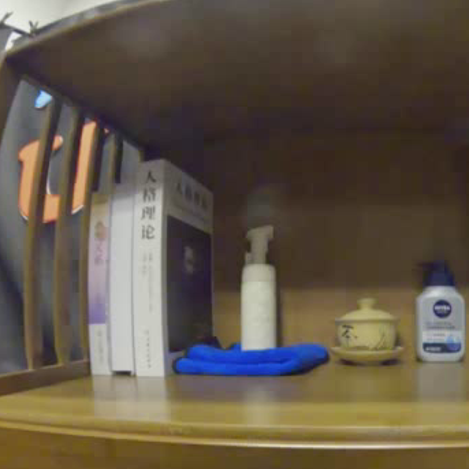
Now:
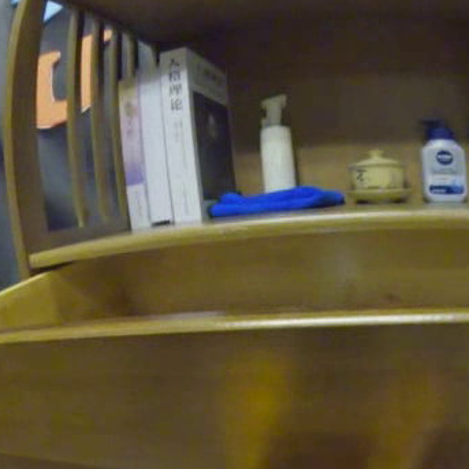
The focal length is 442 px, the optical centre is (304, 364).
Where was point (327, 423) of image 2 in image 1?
out of view
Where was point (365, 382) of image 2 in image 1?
out of view
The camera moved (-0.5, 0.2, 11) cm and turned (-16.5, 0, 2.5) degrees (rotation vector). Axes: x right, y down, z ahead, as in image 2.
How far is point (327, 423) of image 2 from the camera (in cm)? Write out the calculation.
Same point in image 1: out of view, so can't triangulate
Depth ≈ 13.6 cm
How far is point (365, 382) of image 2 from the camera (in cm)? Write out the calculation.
Same point in image 1: out of view, so can't triangulate
Depth ≈ 12.9 cm
